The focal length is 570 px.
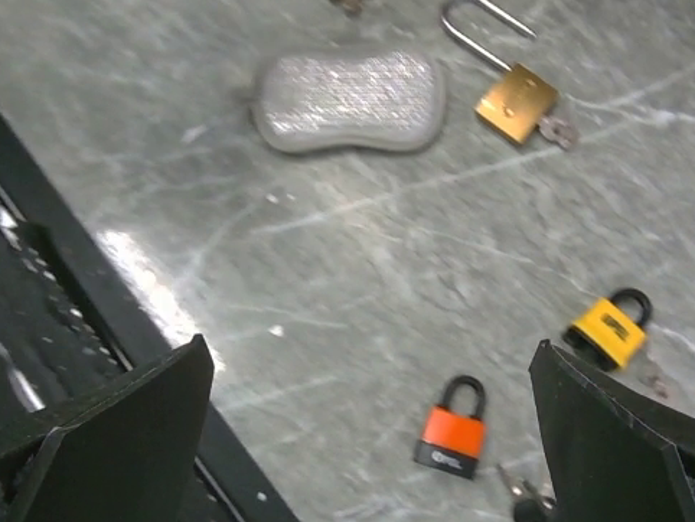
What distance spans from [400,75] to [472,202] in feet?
0.39

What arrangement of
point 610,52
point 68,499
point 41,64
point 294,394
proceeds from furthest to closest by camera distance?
1. point 41,64
2. point 610,52
3. point 294,394
4. point 68,499

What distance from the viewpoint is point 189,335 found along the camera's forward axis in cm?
45.1

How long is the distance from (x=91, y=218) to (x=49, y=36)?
0.17m

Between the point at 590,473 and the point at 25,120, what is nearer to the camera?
the point at 590,473

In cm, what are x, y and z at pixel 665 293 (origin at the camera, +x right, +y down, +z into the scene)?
(25.2, 2.5, 42.9)

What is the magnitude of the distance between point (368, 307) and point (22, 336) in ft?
0.89

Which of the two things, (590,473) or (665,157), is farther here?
(665,157)

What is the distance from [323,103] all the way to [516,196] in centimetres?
17.3

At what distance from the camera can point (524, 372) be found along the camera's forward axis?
42.6 centimetres

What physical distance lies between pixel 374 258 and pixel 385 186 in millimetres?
60

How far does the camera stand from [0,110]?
0.50 meters

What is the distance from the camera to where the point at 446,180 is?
1.509 ft

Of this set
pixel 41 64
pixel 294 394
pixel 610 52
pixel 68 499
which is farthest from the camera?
pixel 41 64

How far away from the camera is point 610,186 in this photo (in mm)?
449

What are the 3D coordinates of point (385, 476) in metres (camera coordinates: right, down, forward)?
(0.029, 0.162, 0.418)

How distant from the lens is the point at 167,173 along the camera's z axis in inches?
18.83

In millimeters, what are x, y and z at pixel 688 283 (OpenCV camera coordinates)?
(271, 17, 430)

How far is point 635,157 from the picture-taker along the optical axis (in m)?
0.45

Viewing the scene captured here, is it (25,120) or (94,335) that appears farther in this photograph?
(25,120)

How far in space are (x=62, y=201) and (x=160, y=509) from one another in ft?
1.39

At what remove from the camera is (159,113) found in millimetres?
489

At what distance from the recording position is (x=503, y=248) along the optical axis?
0.45 m
